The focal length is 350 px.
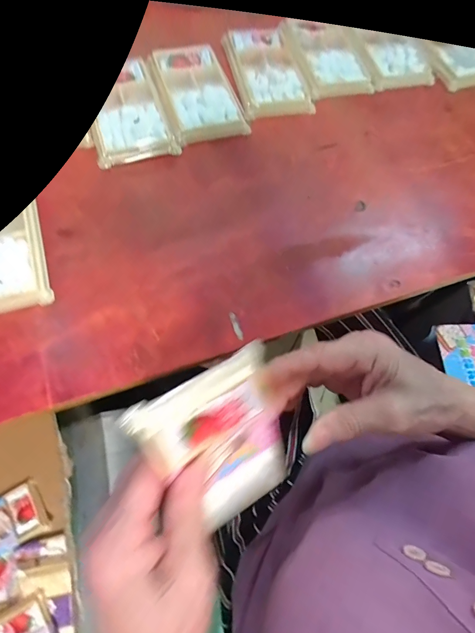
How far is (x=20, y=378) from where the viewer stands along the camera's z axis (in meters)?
0.254

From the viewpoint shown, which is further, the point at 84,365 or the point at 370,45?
the point at 370,45

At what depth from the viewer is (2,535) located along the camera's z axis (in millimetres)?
492

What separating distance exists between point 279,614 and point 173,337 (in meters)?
0.198

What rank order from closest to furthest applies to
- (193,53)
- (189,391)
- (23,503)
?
1. (189,391)
2. (193,53)
3. (23,503)

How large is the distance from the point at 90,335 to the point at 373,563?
24.5cm

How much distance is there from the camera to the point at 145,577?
0.167 m

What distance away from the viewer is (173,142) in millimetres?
347

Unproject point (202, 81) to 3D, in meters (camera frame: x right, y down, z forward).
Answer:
(-0.038, -0.252, 0.374)

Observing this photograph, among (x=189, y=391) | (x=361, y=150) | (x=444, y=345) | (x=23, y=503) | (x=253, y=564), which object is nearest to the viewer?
(x=189, y=391)

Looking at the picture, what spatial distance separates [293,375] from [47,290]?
0.674 feet

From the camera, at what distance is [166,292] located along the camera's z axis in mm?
293

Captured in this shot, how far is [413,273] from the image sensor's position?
1.051ft

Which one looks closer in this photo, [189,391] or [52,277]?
[189,391]

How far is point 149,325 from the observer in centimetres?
27.8

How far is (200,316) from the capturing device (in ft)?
0.936

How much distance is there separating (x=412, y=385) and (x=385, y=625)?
0.404 feet

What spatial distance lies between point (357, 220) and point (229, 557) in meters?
0.366

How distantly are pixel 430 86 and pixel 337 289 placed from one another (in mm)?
301

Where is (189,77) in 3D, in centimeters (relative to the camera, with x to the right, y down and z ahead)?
(-5.2, -25.9, 37.7)

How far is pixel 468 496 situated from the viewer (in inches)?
8.51

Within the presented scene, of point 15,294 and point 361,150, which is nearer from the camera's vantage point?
point 15,294

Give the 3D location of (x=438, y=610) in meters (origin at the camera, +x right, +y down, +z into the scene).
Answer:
(0.099, 0.145, 0.172)
